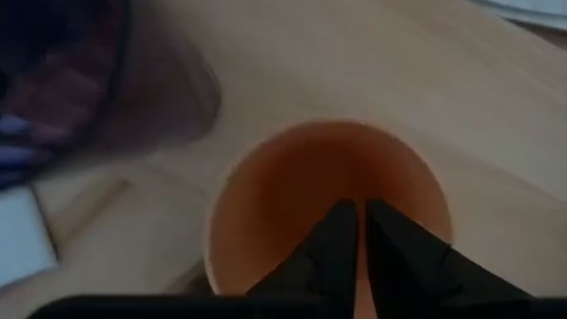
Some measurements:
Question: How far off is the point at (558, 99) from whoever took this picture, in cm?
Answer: The range from the camera to the point at (558, 99) is 24.1 cm.

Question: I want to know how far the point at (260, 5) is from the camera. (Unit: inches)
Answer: The point at (260, 5) appears at a camera distance of 9.9 in.

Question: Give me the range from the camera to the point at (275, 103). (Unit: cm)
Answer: From where the picture was taken, the point at (275, 103) is about 25.4 cm away.

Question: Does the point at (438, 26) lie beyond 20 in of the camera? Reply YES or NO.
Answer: NO

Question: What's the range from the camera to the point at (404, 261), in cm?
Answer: The point at (404, 261) sits 6.8 cm from the camera.

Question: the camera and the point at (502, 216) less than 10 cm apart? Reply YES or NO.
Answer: NO

